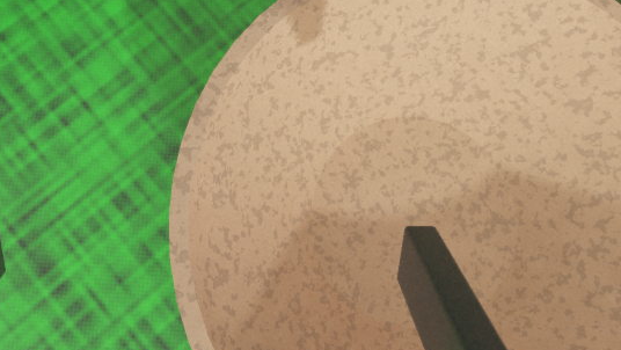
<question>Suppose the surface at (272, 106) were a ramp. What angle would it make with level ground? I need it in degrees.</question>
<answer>49°</answer>
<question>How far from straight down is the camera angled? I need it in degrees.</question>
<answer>9°</answer>
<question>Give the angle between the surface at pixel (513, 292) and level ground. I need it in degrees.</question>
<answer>41°</answer>
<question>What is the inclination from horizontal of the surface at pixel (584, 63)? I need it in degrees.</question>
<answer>52°</answer>
